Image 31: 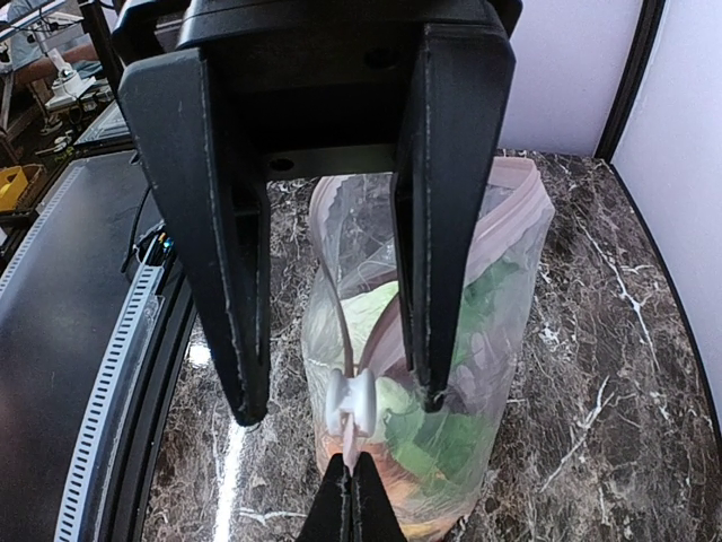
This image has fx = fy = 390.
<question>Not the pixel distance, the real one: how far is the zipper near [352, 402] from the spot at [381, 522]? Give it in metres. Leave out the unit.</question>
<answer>0.028</answer>
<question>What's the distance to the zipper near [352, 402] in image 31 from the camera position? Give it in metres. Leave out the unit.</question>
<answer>0.083</answer>
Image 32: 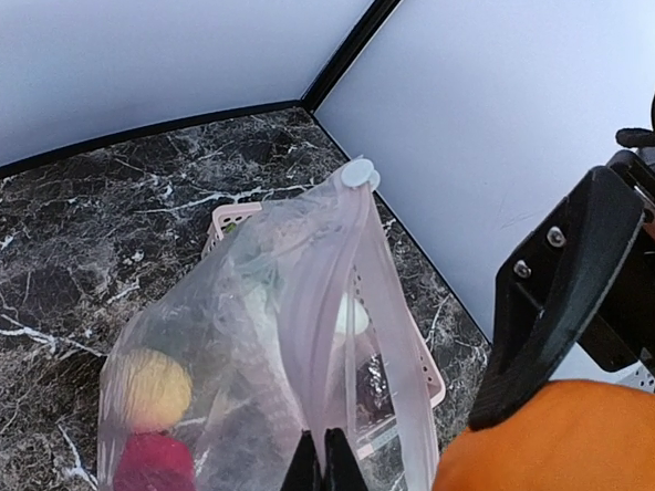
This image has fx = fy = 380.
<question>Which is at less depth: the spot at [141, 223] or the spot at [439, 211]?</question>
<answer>spot at [141, 223]</answer>
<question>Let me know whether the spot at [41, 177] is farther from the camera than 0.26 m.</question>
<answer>yes</answer>
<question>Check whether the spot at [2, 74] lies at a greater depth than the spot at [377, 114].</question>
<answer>no</answer>
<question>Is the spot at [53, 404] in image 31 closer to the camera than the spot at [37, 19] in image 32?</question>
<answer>no</answer>
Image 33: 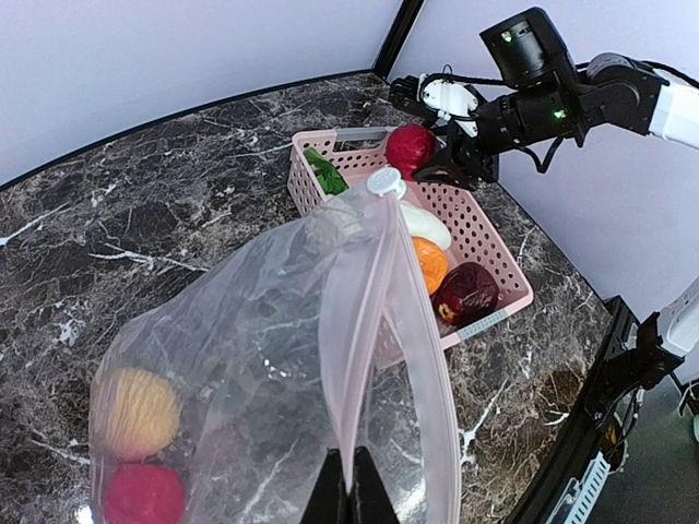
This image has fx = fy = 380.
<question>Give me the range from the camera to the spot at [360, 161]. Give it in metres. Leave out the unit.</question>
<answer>0.518</answer>
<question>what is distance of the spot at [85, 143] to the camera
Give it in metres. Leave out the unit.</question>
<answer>0.448</answer>
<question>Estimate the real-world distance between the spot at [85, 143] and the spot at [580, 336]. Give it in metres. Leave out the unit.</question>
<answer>0.830</answer>
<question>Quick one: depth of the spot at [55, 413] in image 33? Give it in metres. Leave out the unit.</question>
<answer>0.265</answer>
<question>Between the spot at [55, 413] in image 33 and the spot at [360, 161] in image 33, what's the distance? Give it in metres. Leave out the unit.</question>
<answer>0.487</answer>
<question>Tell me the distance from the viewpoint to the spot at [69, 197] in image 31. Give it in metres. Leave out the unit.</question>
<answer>0.681</answer>
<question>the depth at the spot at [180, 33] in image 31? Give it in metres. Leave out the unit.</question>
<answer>0.065</answer>
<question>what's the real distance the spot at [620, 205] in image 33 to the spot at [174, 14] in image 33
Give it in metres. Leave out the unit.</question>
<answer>0.795</answer>
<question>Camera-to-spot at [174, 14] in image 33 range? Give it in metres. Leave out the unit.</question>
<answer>0.395</answer>
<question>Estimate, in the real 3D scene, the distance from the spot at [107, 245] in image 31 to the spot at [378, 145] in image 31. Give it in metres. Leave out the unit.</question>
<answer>0.635</answer>
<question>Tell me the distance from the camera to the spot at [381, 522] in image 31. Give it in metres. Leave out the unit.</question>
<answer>0.062</answer>
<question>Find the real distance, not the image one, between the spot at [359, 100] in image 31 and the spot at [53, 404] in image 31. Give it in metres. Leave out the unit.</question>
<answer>0.564</answer>
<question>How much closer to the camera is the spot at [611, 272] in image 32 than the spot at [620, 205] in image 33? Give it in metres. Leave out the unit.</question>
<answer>0.474</answer>
